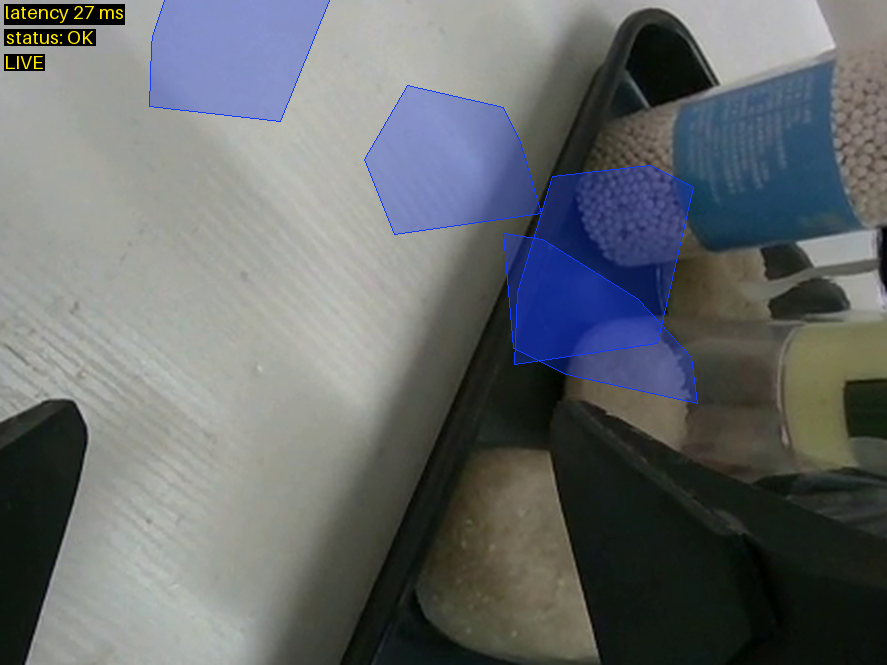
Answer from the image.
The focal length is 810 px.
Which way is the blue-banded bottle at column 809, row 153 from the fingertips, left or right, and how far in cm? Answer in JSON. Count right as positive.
{"right_cm": 14.7}
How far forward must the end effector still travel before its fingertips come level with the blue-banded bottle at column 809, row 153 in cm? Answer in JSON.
{"answer_cm": 11.3}
